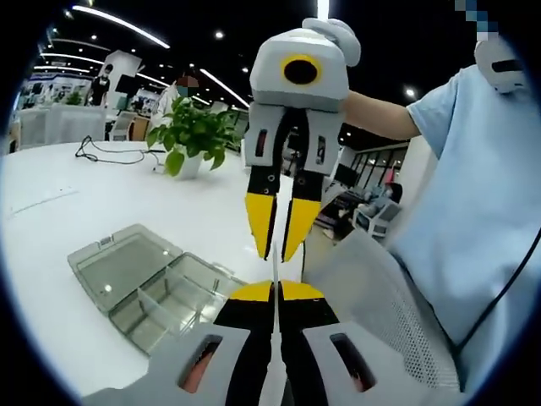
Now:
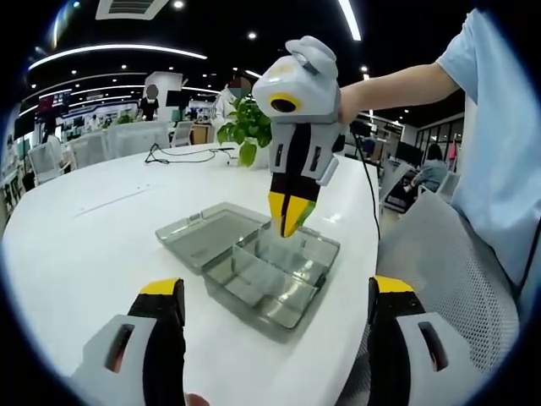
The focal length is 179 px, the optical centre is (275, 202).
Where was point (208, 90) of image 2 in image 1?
[160, 81]
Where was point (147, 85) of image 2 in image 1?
[106, 63]
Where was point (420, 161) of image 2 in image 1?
[354, 182]
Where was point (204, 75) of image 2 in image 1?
[161, 65]
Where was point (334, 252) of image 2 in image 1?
hidden
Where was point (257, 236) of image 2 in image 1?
[164, 275]
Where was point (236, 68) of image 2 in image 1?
[192, 64]
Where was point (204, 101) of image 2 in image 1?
[154, 92]
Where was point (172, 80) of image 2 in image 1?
[130, 64]
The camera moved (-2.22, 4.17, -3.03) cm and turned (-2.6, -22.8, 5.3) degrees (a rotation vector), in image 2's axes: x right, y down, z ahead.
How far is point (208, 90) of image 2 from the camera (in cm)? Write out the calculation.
Match in image 1: (160, 81)
Lens distortion: too large to triangulate
Depth by eye ≈ 443.0 cm
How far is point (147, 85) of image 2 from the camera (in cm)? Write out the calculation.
Match in image 1: (106, 63)
Lens distortion: too large to triangulate
Depth by eye ≈ 338.1 cm
